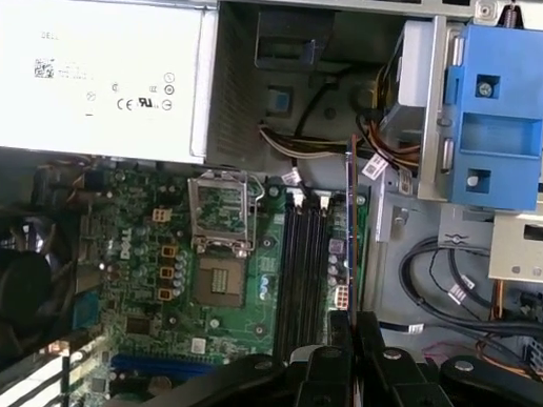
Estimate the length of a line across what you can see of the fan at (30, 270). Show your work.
Actual span ≈ 8.6 cm
Edges: (30, 218), (30, 351)
Apparent span = 351 - 218 = 133 px
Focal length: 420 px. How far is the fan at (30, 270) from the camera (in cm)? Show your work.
Depth = focal length × actual span / apparent span = 420 × 8.6 / 133 = 27.2 cm
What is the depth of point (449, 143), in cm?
19.5
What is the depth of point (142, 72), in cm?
20.5
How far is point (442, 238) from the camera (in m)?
0.30
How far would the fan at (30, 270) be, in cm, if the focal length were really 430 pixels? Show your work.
Depth = focal length × actual span / apparent span = 430 × 8.6 / 133 = 27.8 cm
